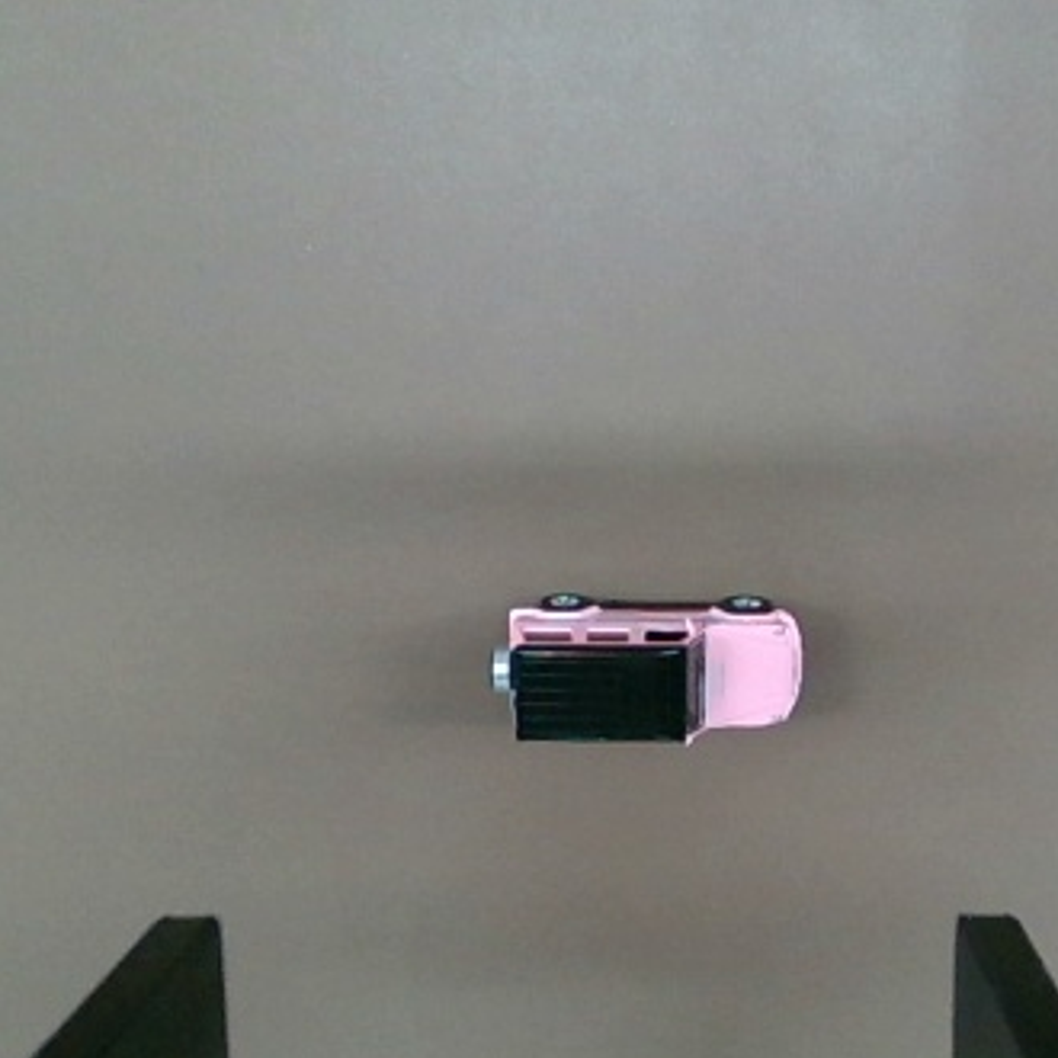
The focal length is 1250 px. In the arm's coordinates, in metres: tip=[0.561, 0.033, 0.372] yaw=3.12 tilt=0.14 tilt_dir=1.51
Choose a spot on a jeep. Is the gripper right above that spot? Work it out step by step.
Jeep: pixel (655, 674)
Going straight down, the gripper lands at: (650, 419)
Error right in the image ~ 0.001 m
Error up in the image ~ -0.099 m
Image right, in the arm's axes = (cos(yaw), sin(yaw)) = (cos(3.12), sin(3.12)) = (-1.000, 0.022)
Image up, in the arm's axes = (-sin(yaw), cos(yaw)) = (-0.022, -1.000)
Move = error right * image right + error up * image up = 0.001 * (-1.000, 0.022) + (-0.099) * (-0.022, -1.000) = (0.001, 0.099) m
New position = tip + move = (0.561, 0.033) + (0.001, 0.099) = (0.562, 0.132) m
Distance to move = sqrt(0.001**2 + 0.099**2) = 0.099 m
Lined up (within 0.02 m)? 0.099 >= 0.02, so no
